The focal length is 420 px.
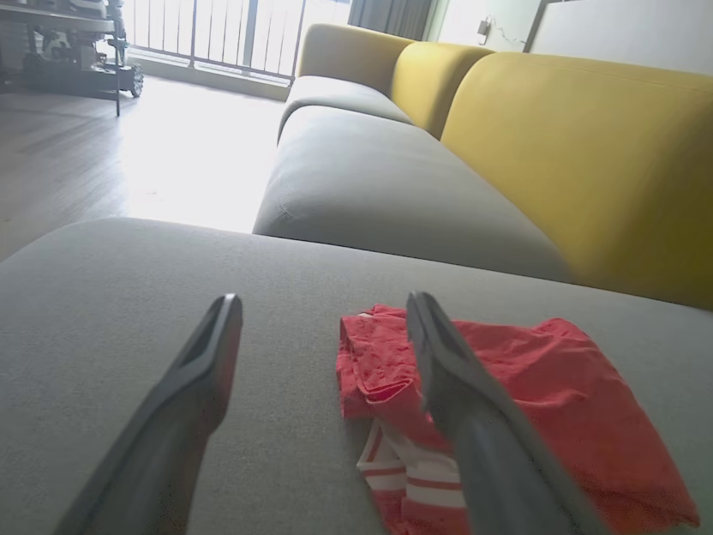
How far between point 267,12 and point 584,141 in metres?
3.090

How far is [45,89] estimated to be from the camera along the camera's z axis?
2128 mm

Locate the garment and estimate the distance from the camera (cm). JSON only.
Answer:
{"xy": [546, 398], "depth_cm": 28.9}

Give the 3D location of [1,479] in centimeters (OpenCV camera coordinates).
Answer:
(-19.2, 11.6, 21.1)

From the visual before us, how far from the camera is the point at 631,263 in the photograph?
2.417ft

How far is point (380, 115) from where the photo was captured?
1654mm

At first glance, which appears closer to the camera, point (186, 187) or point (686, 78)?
point (686, 78)

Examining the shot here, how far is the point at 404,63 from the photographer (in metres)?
2.270

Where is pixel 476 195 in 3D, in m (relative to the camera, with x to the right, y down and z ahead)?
(0.250, -0.152, 0.897)

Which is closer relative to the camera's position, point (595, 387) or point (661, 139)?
point (595, 387)

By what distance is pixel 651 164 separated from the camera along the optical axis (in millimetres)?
690

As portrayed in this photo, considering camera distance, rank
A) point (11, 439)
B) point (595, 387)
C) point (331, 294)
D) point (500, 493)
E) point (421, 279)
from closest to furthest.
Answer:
point (500, 493) → point (11, 439) → point (595, 387) → point (331, 294) → point (421, 279)

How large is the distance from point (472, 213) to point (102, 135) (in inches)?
67.02

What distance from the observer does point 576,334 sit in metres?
0.349

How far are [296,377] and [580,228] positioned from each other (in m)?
0.698

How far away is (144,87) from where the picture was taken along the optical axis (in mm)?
2633

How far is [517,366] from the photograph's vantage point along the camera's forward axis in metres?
0.302

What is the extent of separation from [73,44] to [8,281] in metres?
2.580
